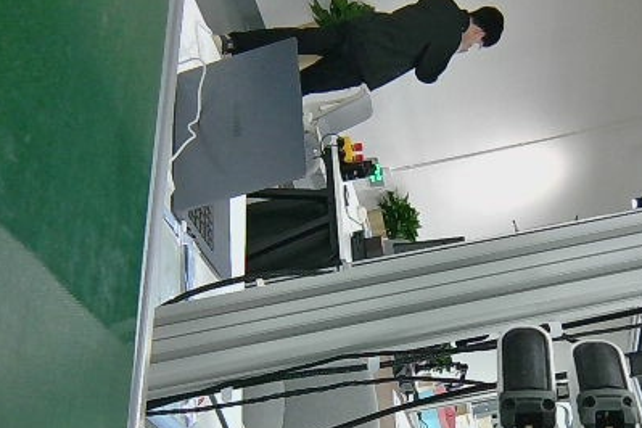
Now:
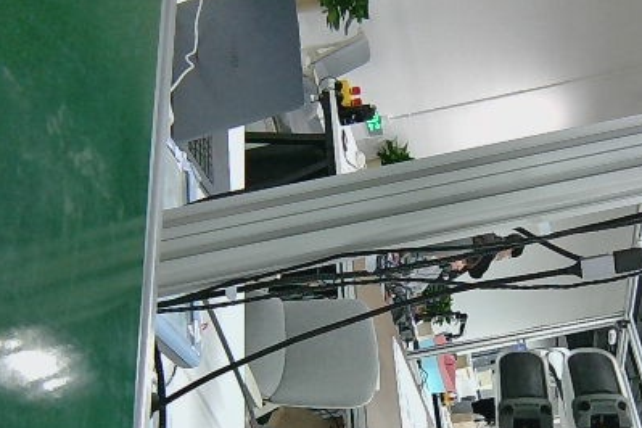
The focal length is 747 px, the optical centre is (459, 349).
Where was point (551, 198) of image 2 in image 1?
[560, 298]
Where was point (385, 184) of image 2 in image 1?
[390, 281]
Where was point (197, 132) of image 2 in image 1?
[198, 200]
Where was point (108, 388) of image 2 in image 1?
out of view
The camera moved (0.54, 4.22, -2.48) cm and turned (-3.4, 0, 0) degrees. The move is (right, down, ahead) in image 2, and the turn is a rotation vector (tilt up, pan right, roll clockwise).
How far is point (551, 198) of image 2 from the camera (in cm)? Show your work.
In image 1: (560, 298)
Lens distortion: small
Without the rotation = (560, 298) rotated by (3.4, 0, 0) degrees = (561, 253)
Parallax in y = 253 − 198 = 55 px
Pixels from centre = 253 − 349 = -96 px
Depth = (focal length × move down − pixels from centre × move ahead) / parallax = (747 × 4.22 − (-96) × (-2.48)) / 55 = (3152.34 − 238.08) / 55 = 2914.26 / 55 = 53.0 cm
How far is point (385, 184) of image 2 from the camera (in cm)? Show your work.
In image 1: (390, 281)
Lens distortion: small
Without the rotation = (390, 281) rotated by (3.4, 0, 0) degrees = (390, 236)
Parallax in y = 236 − 184 = 52 px
Pixels from centre = 236 − 349 = -113 px
Depth = (focal length × move down − pixels from centre × move ahead) / parallax = (747 × 4.22 − (-113) × (-2.48)) / 52 = (3152.34 − 280.24) / 52 = 2872.1 / 52 = 55.2 cm
